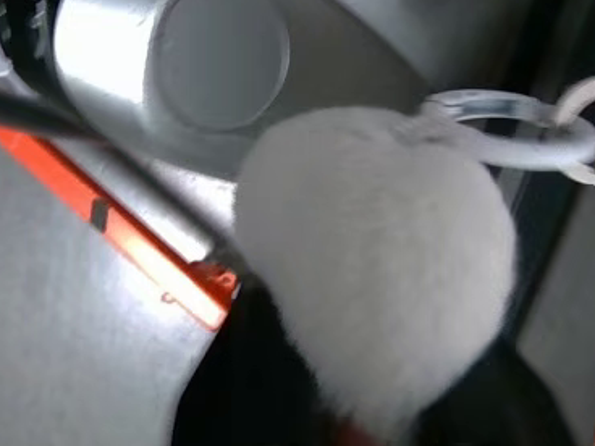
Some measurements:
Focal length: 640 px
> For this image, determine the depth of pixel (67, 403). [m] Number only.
0.95
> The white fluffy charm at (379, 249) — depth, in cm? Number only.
6
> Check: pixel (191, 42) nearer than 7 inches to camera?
Nope.
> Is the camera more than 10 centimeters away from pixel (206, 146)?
Yep.
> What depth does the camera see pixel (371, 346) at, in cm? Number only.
6
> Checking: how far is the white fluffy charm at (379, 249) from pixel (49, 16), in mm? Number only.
203
